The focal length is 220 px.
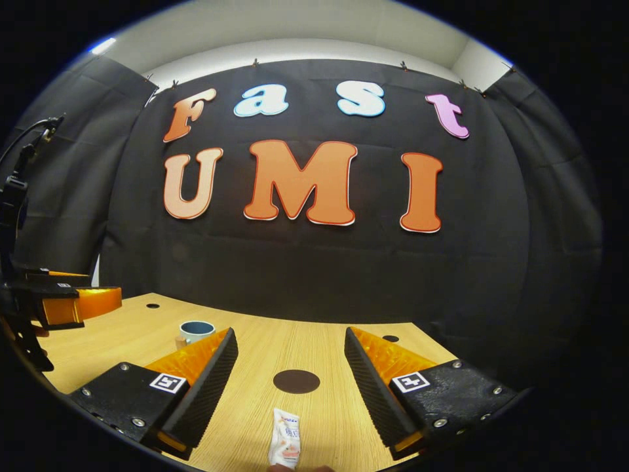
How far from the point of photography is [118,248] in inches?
22.83

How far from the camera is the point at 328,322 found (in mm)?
661

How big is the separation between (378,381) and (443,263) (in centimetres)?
67.6

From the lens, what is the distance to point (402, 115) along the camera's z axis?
1.922 ft

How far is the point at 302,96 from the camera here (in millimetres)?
613

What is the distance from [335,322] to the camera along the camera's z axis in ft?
2.162

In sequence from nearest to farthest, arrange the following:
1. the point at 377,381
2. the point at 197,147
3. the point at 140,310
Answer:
the point at 377,381, the point at 140,310, the point at 197,147

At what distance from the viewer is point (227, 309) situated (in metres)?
0.679

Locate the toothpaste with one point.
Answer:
(285, 446)

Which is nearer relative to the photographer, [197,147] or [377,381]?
[377,381]

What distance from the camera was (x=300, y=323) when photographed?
2.157 ft

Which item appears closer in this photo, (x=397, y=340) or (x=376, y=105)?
(x=397, y=340)

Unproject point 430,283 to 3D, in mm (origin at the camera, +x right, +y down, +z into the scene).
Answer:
(402, 177, 618)

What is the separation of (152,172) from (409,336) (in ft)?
3.973

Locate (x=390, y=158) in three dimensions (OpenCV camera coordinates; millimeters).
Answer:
(248, -277, 598)

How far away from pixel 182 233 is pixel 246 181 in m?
0.335

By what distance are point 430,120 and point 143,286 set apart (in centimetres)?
138.0

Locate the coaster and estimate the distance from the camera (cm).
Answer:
(296, 380), 33.4 cm

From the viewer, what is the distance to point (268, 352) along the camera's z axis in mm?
447
